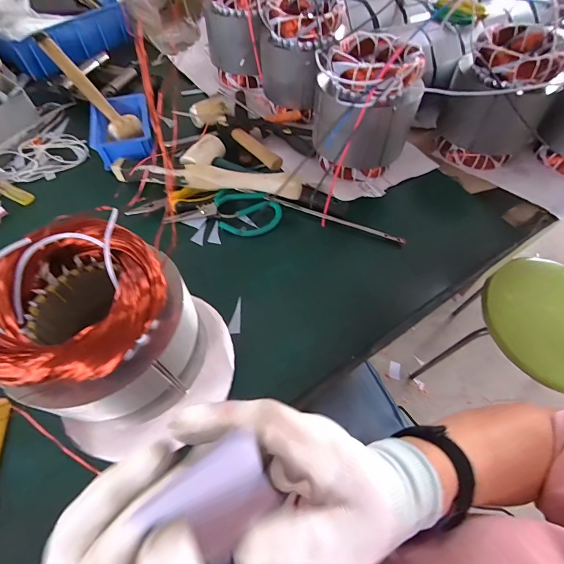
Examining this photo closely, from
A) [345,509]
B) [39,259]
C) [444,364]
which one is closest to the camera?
[345,509]

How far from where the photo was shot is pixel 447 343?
1.34 metres

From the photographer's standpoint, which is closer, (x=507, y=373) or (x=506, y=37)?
(x=506, y=37)

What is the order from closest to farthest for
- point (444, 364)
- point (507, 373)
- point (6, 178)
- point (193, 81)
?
point (6, 178), point (193, 81), point (507, 373), point (444, 364)

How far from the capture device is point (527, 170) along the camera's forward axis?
1.991ft

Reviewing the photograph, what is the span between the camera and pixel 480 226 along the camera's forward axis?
0.58m

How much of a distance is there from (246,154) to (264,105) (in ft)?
0.69

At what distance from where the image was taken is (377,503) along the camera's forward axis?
17.7cm

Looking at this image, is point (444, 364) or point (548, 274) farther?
point (444, 364)

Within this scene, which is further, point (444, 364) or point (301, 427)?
point (444, 364)

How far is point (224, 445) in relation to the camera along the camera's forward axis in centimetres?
17.3

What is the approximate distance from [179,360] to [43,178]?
50.7 centimetres

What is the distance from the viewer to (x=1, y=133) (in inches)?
24.67

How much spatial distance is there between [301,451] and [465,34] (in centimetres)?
79.5

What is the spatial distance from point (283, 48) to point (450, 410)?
1193mm

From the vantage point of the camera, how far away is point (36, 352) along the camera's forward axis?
0.755 feet

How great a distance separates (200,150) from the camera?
56.5 centimetres

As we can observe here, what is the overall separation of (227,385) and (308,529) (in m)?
0.24

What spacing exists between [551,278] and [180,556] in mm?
1038

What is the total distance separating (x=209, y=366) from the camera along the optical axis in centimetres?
39.8

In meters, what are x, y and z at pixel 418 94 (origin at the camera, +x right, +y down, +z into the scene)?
(0.205, -0.279, 0.481)

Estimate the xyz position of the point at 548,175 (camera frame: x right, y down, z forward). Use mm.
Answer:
(495, -198, 597)

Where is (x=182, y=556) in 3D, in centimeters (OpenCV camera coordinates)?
(-4.2, 11.6, 14.0)
